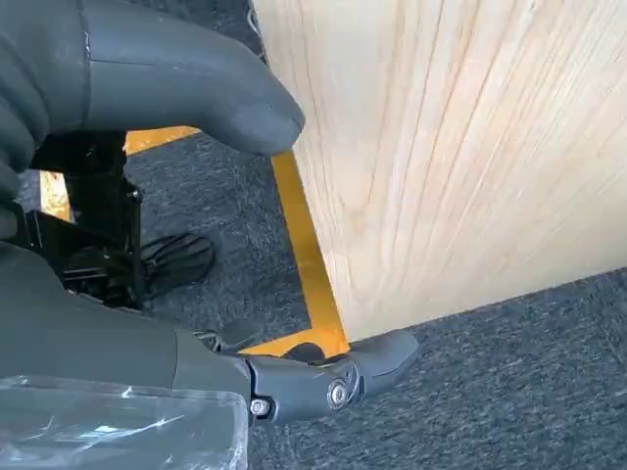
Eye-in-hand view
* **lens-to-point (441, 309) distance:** 27.2 inches
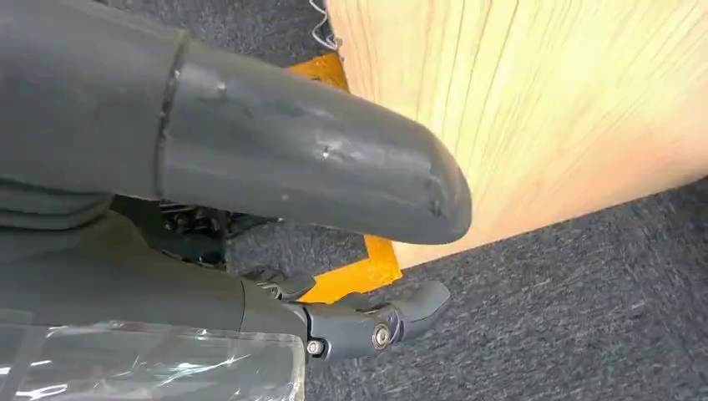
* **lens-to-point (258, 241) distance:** 32.1 inches
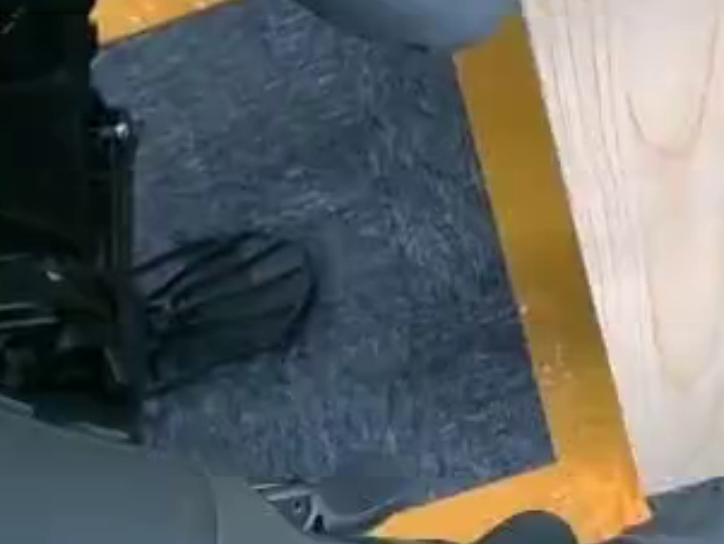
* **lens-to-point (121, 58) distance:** 38.8 inches
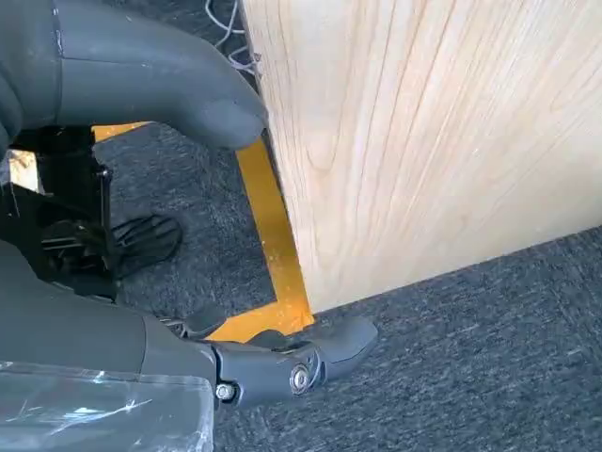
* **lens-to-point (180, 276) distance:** 31.3 inches
